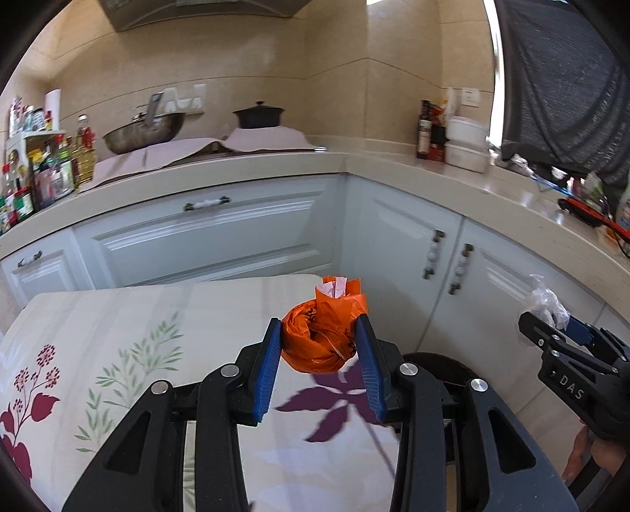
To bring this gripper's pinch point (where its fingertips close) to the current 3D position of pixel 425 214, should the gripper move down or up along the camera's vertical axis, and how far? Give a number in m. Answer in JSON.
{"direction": "up", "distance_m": 0.146}

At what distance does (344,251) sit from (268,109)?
22.79 inches

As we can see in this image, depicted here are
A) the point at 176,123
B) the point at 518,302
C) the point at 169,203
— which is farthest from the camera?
the point at 176,123

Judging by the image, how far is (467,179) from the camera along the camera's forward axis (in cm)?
48.3

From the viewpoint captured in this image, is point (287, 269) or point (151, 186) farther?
point (287, 269)

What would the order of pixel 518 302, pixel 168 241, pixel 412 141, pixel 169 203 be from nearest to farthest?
pixel 518 302, pixel 169 203, pixel 168 241, pixel 412 141

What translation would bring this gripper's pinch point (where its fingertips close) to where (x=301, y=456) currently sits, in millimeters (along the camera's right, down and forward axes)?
(-15, 133, 32)

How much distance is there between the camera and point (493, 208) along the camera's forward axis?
12.66 inches

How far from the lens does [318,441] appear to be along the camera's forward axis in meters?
0.176

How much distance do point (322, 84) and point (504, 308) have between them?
1.052 m

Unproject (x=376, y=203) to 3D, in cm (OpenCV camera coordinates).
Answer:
(15.8, -16.5, 62.8)

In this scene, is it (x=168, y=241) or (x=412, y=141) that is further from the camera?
(x=412, y=141)

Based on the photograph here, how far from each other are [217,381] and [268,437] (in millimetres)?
163

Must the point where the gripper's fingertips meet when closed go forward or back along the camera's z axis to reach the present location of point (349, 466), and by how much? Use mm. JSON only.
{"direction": "forward", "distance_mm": 23}

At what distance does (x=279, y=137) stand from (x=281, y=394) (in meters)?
0.712

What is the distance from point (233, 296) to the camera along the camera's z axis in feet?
1.169

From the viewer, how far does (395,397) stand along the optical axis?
0.065m

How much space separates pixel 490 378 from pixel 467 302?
0.193 m

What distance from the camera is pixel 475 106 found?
26.54 inches

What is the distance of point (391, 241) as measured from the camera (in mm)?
614

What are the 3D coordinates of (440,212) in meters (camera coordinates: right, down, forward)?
(0.256, -0.109, 0.451)

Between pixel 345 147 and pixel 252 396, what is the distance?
0.905 meters

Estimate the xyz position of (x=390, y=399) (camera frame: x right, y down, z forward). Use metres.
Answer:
(0.022, 0.042, 0.064)

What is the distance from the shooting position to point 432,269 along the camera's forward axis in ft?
1.651

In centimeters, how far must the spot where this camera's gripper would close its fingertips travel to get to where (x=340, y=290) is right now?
2.4

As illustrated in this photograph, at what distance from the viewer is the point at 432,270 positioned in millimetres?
500

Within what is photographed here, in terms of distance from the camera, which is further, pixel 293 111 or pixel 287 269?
pixel 293 111
